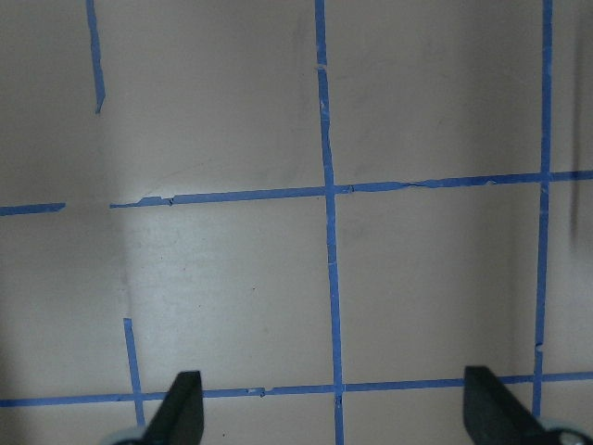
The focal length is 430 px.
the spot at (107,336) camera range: 51.8 centimeters
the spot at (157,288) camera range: 50.7 centimeters
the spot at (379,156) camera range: 47.6 centimeters
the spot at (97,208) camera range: 49.3 centimeters
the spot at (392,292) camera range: 50.1 centimeters
